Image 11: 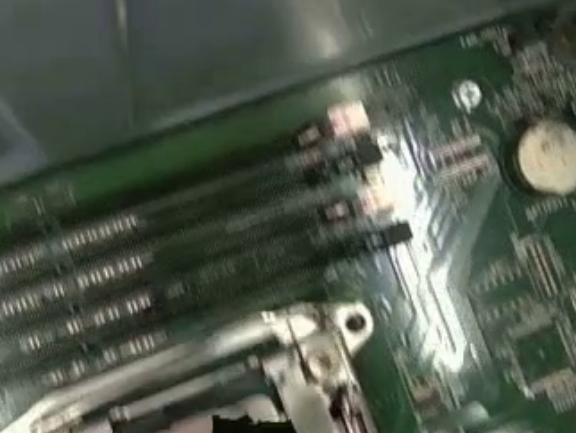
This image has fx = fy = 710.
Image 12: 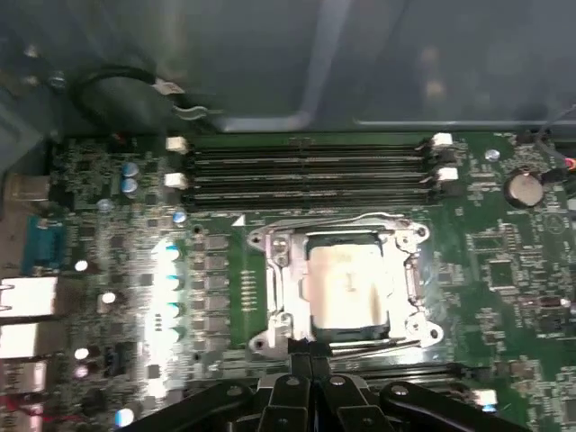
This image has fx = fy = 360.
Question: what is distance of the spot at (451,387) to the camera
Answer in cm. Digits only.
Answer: 18.4

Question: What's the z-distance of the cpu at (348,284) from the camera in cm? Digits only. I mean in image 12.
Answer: 19.0

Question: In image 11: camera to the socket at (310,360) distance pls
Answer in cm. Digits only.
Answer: 18.3

